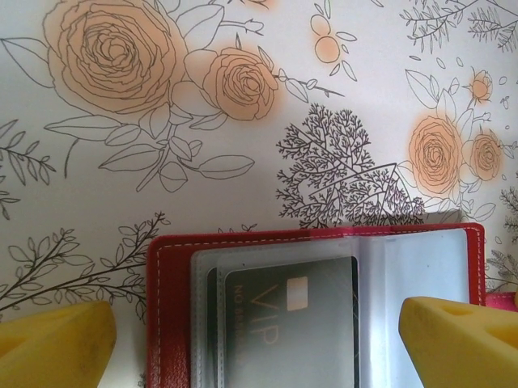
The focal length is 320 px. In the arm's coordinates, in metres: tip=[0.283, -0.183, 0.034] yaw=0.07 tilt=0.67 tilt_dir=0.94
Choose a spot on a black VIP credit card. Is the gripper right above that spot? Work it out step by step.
Black VIP credit card: at (292, 313)
Where the gripper would land: (254, 301)
Offset right in the picture ≈ 0.014 m
Offset up in the picture ≈ -0.005 m
Picture right, in the arm's axes = (cos(yaw), sin(yaw)) = (cos(0.07), sin(0.07)) = (0.998, 0.070)
Picture up, in the arm's axes = (-sin(yaw), cos(yaw)) = (-0.070, 0.998)
Move = offset right × picture right + offset up × picture up = 0.014 × (0.998, 0.070) + (-0.005) × (-0.070, 0.998) = (0.014, -0.004) m
New position = tip + move = (0.283, -0.183) + (0.014, -0.004) = (0.297, -0.187) m
Distance to move = √(0.014² + (-0.004)²) = 0.015 m
Lined up (within 0.02 m)? 0.015 < 0.02, so yes
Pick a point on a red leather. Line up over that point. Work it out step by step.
Red leather: at (170, 254)
Where the gripper would land: (254, 301)
Offset right in the picture ≈ -0.025 m
Offset up in the picture ≈ 0.017 m
Picture right, in the arm's axes = (cos(yaw), sin(yaw)) = (cos(0.07), sin(0.07)) = (0.998, 0.070)
Picture up, in the arm's axes = (-sin(yaw), cos(yaw)) = (-0.070, 0.998)
Move = offset right × picture right + offset up × picture up = -0.025 × (0.998, 0.070) + 0.017 × (-0.070, 0.998) = (-0.026, 0.015) m
New position = tip + move = (0.283, -0.183) + (-0.026, 0.015) = (0.257, -0.168) m
Distance to move = √((-0.026)² + 0.015²) = 0.030 m
Lined up to begin with (within 0.02 m)? 0.030 ≥ 0.02, so no
